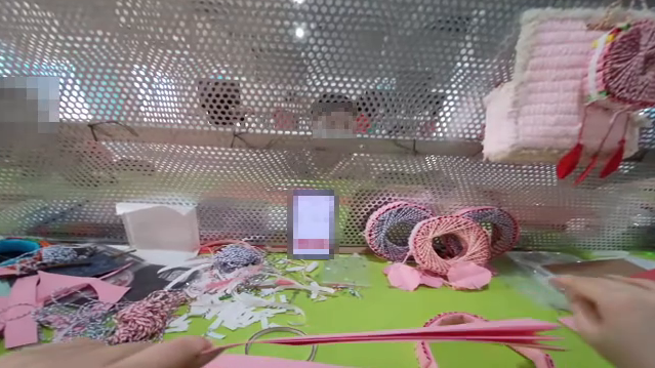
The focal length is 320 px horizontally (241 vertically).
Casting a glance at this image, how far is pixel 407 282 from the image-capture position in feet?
1.640

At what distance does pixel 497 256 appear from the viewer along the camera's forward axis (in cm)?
60.6

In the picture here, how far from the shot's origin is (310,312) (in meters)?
0.410

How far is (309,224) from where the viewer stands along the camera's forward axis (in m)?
0.573

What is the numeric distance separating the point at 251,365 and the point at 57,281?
342mm

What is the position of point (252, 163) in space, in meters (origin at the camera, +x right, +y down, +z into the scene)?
(-0.259, -0.086, 1.160)

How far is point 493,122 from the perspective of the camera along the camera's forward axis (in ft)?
1.647

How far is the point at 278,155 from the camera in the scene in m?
1.172

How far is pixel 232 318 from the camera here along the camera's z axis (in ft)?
1.268

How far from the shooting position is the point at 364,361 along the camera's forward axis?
32.4 centimetres

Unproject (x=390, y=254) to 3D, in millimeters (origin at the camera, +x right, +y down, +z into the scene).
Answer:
(116, 171, 583)

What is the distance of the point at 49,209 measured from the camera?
700 mm

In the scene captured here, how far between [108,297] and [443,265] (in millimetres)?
529

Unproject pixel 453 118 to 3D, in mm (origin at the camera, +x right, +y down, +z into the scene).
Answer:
(199, -129, 580)

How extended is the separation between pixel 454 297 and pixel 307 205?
12.31 inches
